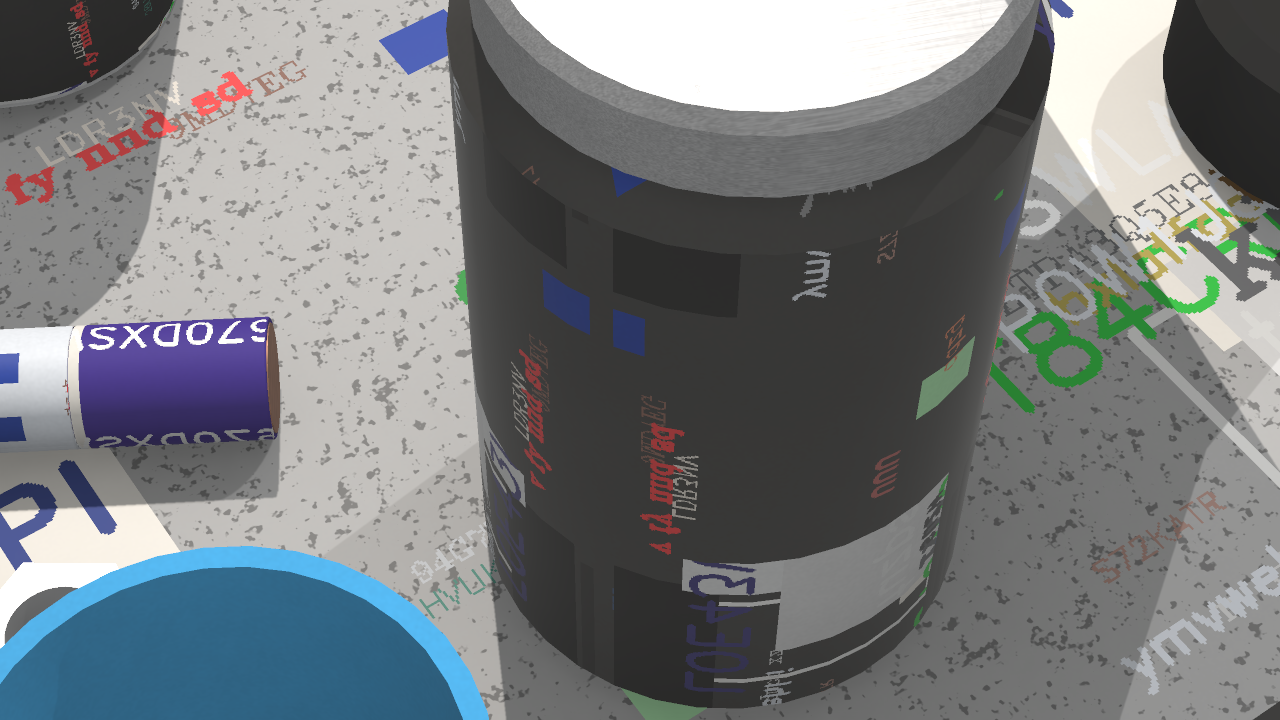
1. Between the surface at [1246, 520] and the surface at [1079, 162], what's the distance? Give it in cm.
8.2
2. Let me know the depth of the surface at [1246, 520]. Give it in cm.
42.2
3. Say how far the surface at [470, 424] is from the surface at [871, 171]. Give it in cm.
15.1
